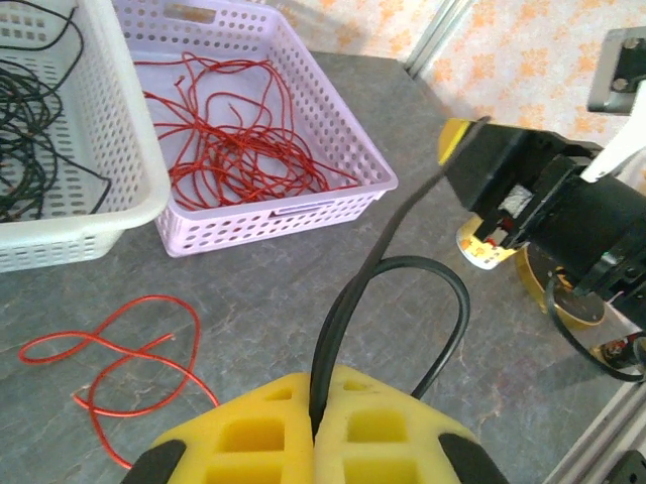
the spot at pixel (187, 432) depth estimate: 2.6 inches
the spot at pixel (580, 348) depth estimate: 21.2 inches
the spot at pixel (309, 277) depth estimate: 16.7 inches
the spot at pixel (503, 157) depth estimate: 9.2 inches
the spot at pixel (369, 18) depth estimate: 28.4 inches
